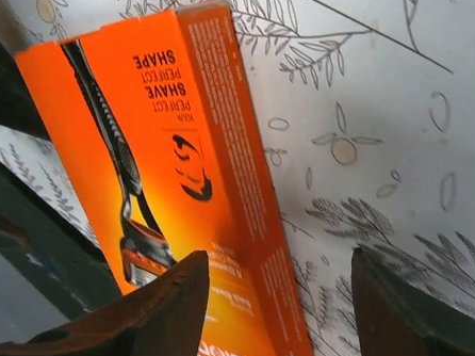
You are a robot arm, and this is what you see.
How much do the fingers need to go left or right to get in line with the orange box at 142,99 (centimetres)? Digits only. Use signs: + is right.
-4.7
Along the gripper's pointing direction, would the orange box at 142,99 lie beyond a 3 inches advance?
No.
